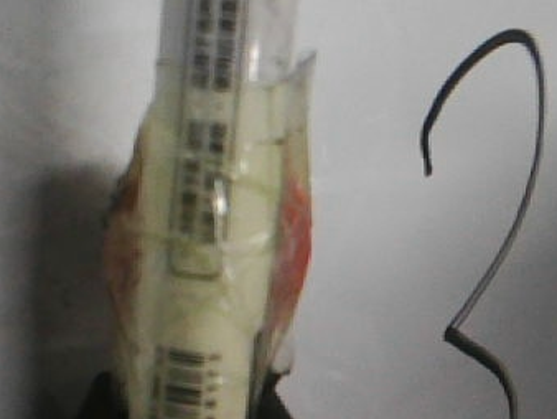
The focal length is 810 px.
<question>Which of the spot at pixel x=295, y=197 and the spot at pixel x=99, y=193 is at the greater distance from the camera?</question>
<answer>The spot at pixel x=99, y=193</answer>
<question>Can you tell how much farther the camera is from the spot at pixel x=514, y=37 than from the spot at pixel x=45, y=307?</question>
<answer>0.059 metres</answer>
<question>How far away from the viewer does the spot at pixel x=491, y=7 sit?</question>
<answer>0.168 metres</answer>
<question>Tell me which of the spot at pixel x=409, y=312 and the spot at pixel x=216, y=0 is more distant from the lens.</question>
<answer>The spot at pixel x=409, y=312</answer>
